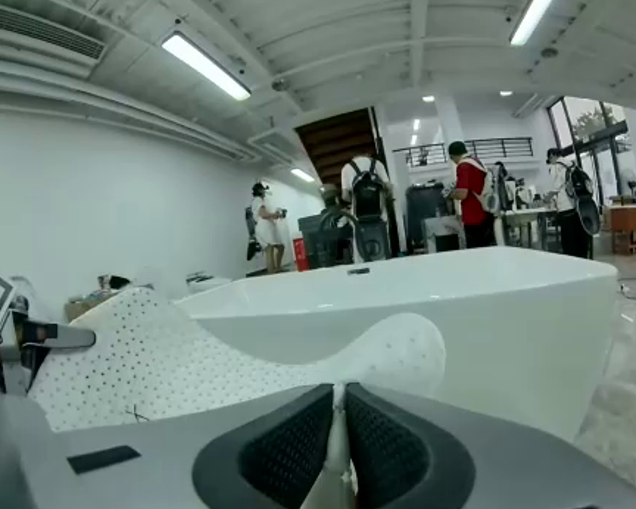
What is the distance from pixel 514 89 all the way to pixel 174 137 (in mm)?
4724

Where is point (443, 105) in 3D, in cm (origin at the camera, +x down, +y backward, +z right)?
(-206.0, -241.9, 161.9)

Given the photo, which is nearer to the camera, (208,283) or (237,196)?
(208,283)

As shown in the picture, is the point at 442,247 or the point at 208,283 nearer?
the point at 442,247

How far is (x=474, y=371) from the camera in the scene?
0.328m

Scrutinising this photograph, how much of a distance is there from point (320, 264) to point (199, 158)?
2.452 meters

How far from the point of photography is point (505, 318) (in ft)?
0.994

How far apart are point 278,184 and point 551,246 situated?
529.8 centimetres

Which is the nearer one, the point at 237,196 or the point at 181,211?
the point at 181,211

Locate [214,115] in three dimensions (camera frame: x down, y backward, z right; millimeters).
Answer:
(-1993, -2857, -1522)

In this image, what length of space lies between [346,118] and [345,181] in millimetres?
1828

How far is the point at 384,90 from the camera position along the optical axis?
8.747ft

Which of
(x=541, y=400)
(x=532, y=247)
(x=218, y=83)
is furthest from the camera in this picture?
(x=532, y=247)

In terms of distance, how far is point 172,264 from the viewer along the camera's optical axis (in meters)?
2.598

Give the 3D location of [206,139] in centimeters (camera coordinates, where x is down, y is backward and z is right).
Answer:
(-161.0, -284.4, -157.1)

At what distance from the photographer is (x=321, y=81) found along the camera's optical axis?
2548 mm

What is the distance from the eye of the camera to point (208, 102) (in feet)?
8.348

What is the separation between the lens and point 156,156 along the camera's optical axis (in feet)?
8.120

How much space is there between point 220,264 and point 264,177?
2.271 m

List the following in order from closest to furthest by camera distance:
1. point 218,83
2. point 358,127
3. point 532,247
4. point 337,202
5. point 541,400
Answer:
1. point 541,400
2. point 218,83
3. point 532,247
4. point 358,127
5. point 337,202

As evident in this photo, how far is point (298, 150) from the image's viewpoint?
4374 mm

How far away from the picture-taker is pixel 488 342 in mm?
317

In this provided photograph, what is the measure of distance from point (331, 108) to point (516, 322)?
11.067 feet
